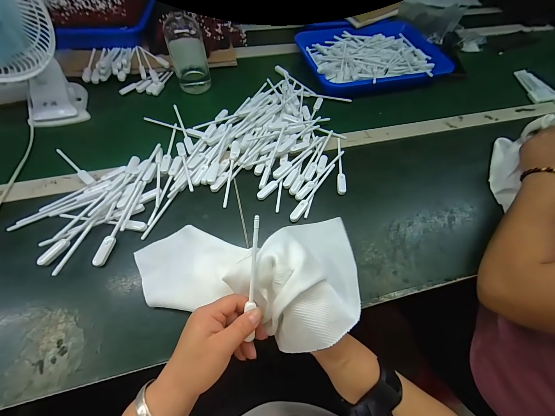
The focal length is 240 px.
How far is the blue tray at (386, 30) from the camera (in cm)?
65.2
